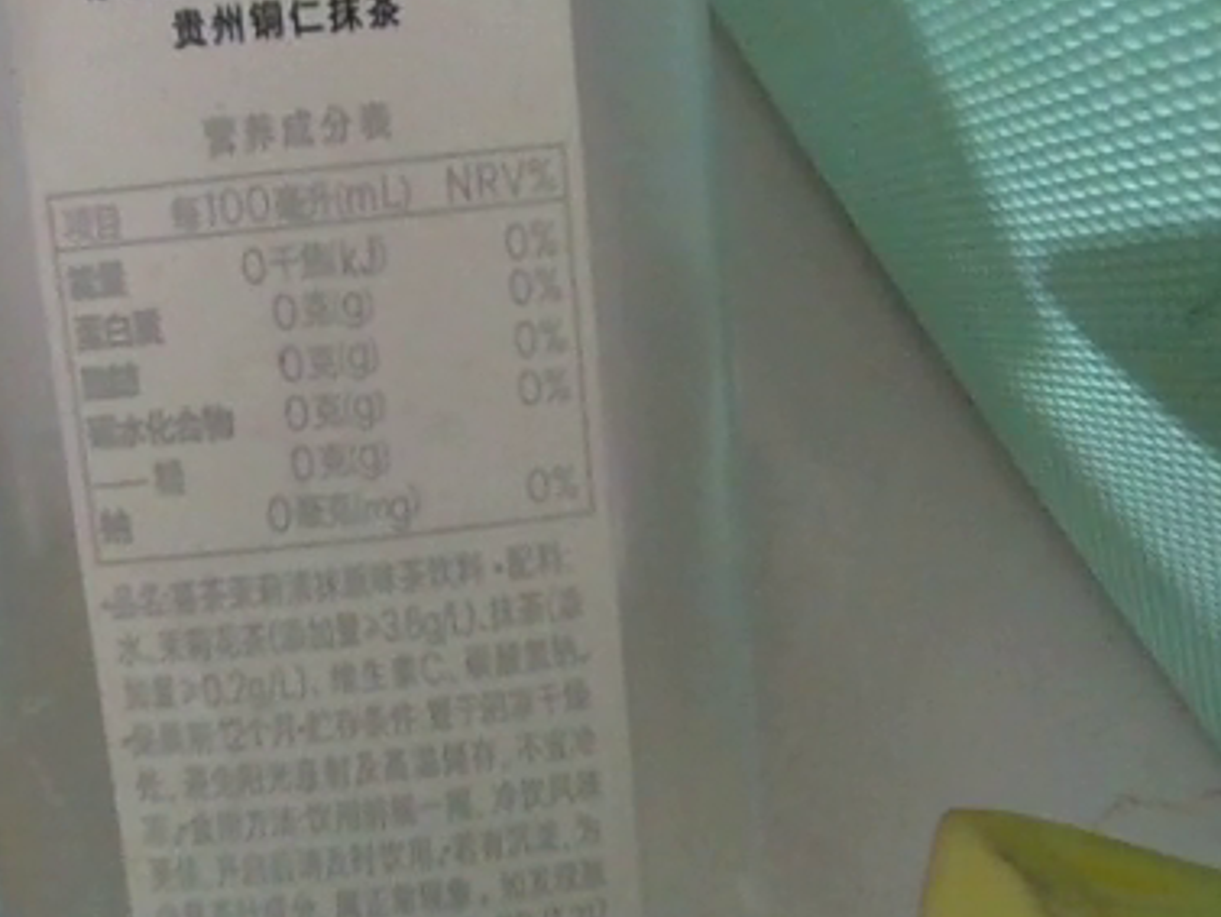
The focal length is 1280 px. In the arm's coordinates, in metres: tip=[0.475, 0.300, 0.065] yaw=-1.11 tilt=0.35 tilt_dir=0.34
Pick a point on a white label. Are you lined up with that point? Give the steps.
White label: pixel (338, 445)
Spot straight below the gripper: (442, 863)
Error right in the image: about -0.007 m
Error up in the image: about 0.033 m
Image right, in the arm's axes = (cos(yaw), sin(yaw)) = (cos(-1.11), sin(-1.11)) = (0.445, -0.896)
Image up, in the arm's axes = (-sin(yaw), cos(yaw)) = (0.896, 0.445)
Move = error right * image right + error up * image up = -0.007 * (0.445, -0.896) + 0.033 * (0.896, 0.445) = (0.026, 0.021) m
Goal = tip + move = (0.475, 0.300) + (0.026, 0.021) = (0.501, 0.321) m
Length of the move = sqrt(0.026^2 + 0.021^2) = 0.033 m
Lined up (within 0.02 m)? 0.033 >= 0.02, so no
